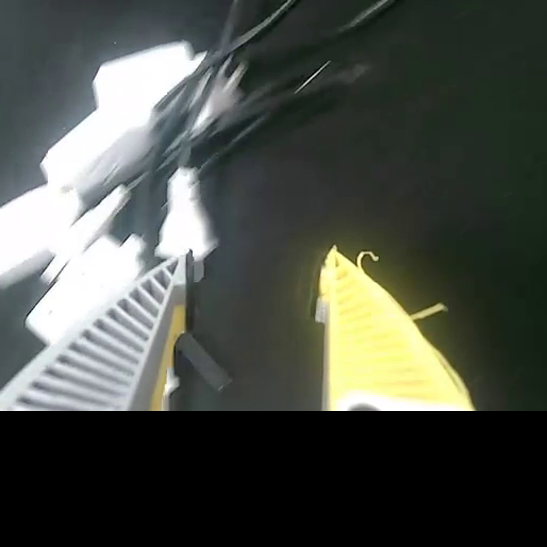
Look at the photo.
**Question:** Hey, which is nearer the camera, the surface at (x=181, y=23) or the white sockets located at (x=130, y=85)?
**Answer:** the white sockets located at (x=130, y=85)

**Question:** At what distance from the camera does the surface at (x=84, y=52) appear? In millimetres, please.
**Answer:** about 268 millimeters

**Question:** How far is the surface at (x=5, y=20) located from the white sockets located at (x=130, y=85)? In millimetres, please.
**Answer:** about 124 millimeters

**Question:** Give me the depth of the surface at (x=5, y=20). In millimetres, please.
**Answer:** about 282 millimeters

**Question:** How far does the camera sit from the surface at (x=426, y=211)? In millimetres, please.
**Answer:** about 221 millimeters

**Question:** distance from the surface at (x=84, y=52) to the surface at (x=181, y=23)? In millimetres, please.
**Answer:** about 59 millimeters

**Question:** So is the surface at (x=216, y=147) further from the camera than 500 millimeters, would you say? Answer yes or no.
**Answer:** no

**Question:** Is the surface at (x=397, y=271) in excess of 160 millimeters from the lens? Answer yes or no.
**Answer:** yes

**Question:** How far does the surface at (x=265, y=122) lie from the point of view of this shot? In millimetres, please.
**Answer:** about 239 millimeters

